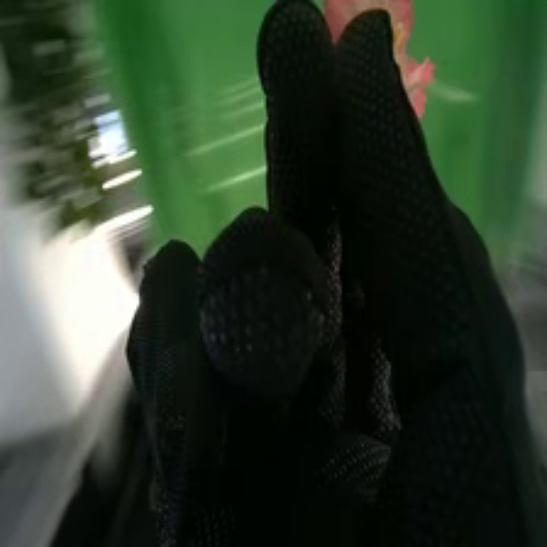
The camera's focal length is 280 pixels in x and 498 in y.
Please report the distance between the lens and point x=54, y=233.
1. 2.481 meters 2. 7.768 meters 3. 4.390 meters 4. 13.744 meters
1
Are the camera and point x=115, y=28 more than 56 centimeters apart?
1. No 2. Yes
2
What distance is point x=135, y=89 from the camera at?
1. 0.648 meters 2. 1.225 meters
2
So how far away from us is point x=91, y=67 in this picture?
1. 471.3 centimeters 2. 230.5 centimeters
2
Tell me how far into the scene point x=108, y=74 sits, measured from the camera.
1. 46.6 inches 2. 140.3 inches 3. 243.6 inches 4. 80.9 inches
1
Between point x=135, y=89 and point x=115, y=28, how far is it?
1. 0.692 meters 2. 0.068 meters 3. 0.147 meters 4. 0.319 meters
3
